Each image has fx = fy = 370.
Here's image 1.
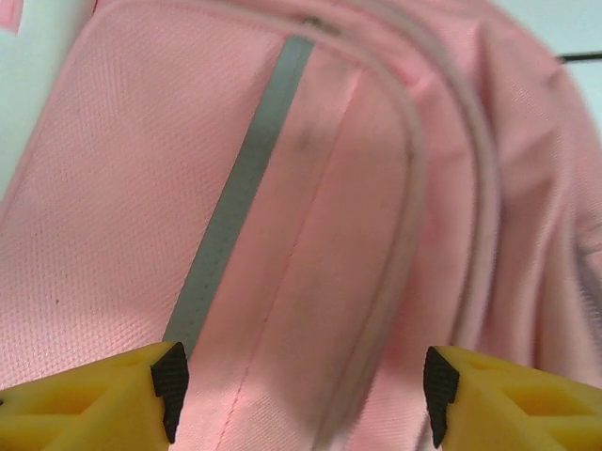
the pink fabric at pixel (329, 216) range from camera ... 5 in.
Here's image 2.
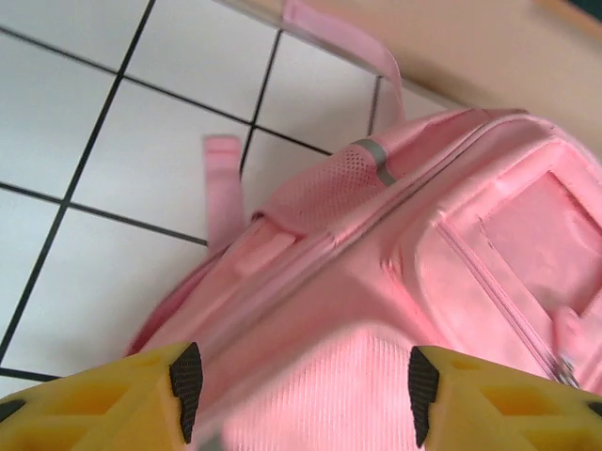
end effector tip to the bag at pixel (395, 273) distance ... 4 in.
